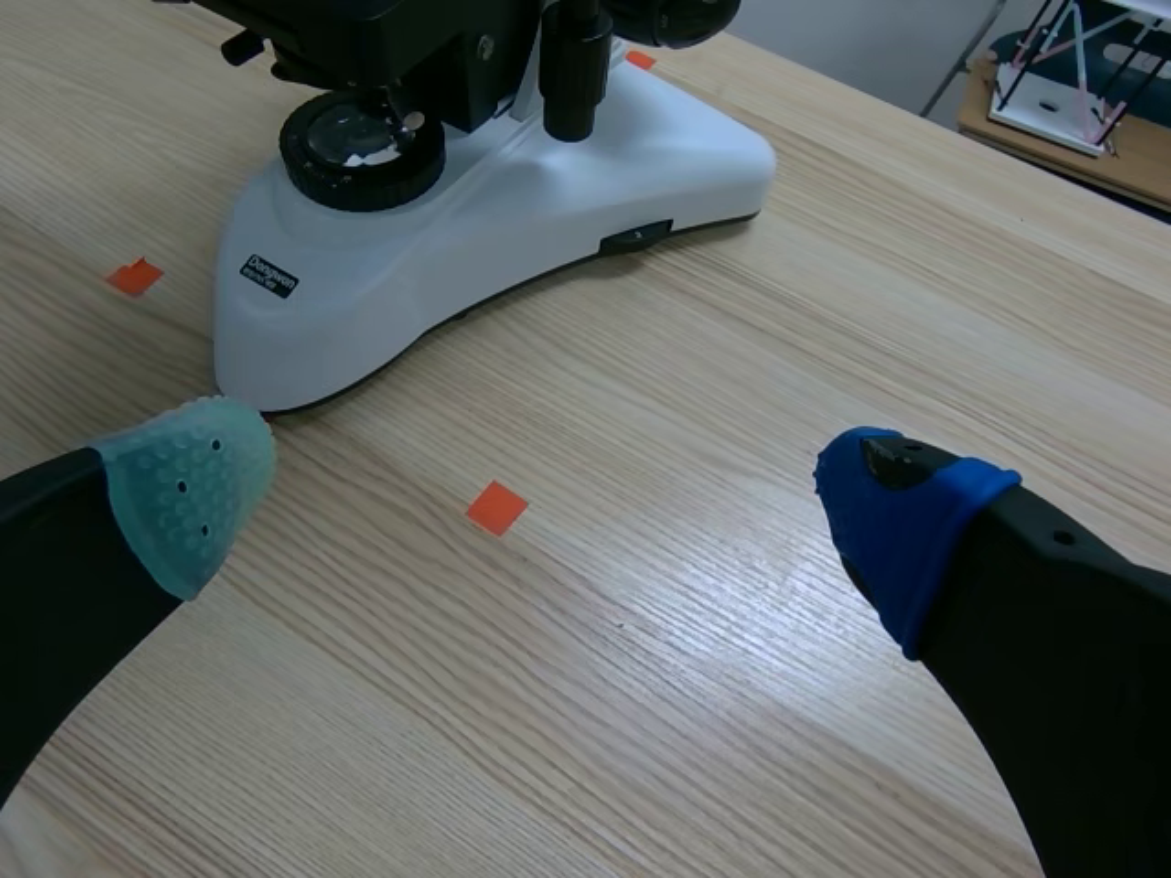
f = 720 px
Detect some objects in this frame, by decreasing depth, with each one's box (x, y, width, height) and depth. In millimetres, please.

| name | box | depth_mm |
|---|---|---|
| white metal stand | [988, 0, 183, 157] | 1004 |
| orange tape square | [106, 258, 57, 40] | 343 |
| orange tape square | [467, 481, 62, 55] | 305 |
| white microscope | [196, 0, 580, 412] | 304 |

